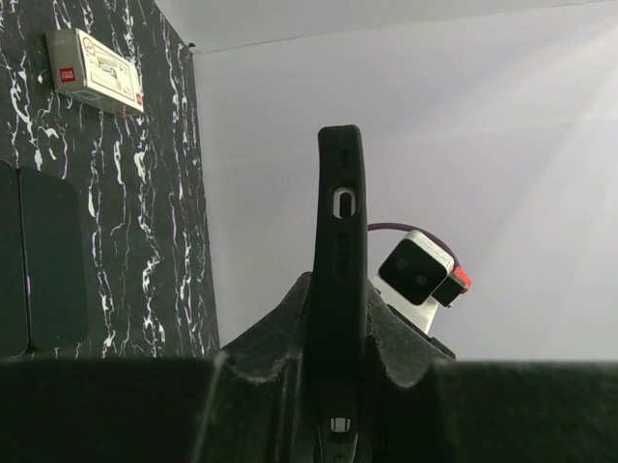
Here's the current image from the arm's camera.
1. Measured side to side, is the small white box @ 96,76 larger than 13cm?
no
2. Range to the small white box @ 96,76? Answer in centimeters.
40.1cm
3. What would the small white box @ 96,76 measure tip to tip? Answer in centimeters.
10.3cm
